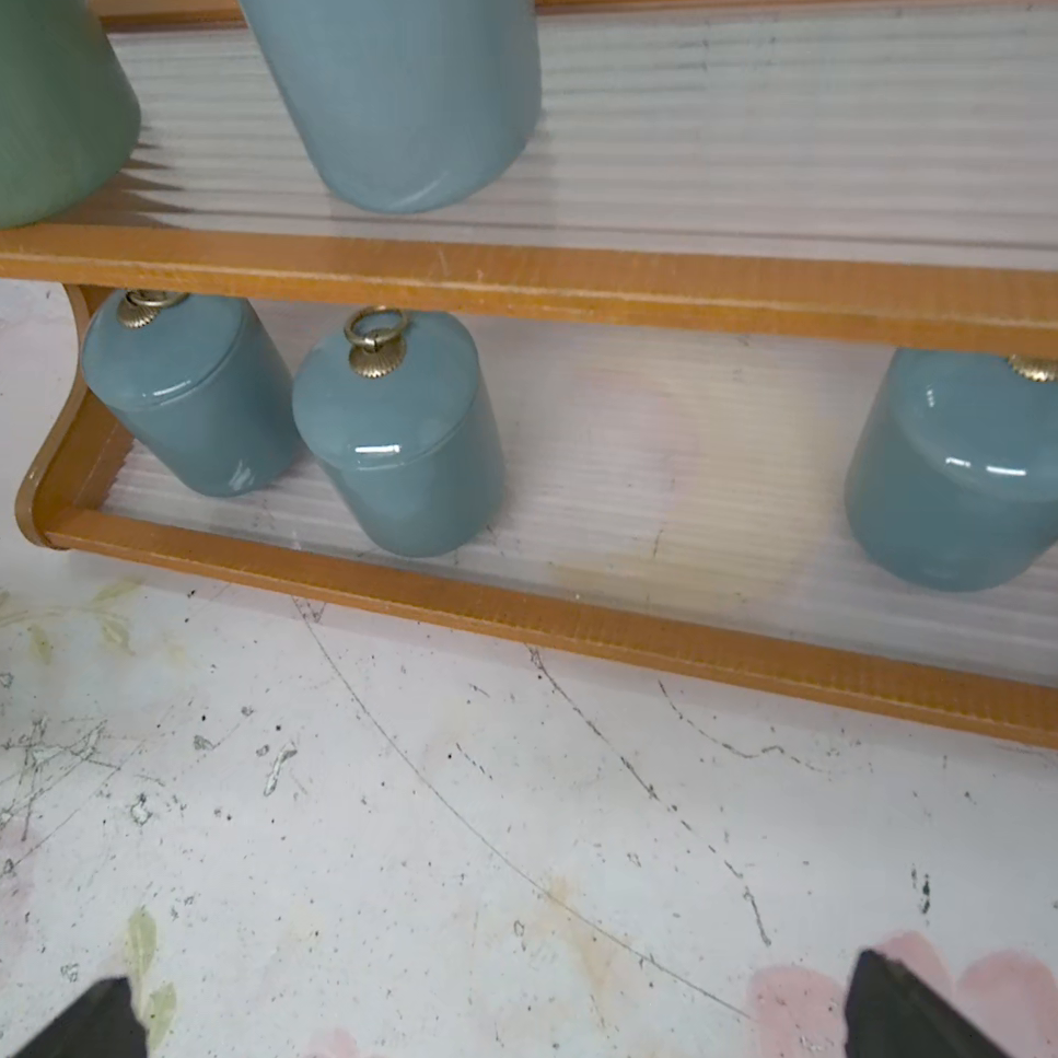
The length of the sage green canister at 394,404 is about 3.7 inches.
